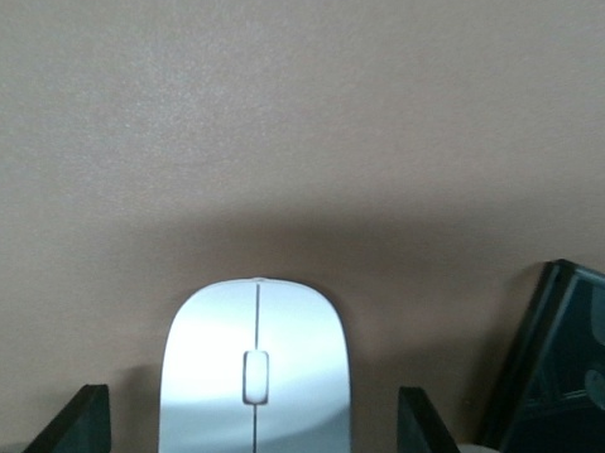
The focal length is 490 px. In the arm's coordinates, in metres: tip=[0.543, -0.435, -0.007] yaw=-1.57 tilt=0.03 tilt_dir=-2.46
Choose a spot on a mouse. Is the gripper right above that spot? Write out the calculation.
Mouse: at (254, 425)
Going straight down, the gripper lands at: (254, 398)
Gap right in the picture ≈ 0.000 m
Gap up in the picture ≈ 0.001 m
Picture right, in the arm's axes = (cos(yaw), sin(yaw)) = (cos(-1.57), sin(-1.57)) = (0.001, -1.000)
Picture up, in the arm's axes = (-sin(yaw), cos(yaw)) = (1.000, 0.001)
Move = gap right × picture right + gap up × picture up = 0.000 × (0.001, -1.000) + 0.001 × (1.000, 0.001) = (0.001, 0.000) m
New position = tip + move = (0.543, -0.435) + (0.001, 0.000) = (0.544, -0.435) m
Distance to move = √(0.001² + 0.000²) = 0.001 m
Lined up (within 0.02 m)? 0.001 < 0.02, so yes
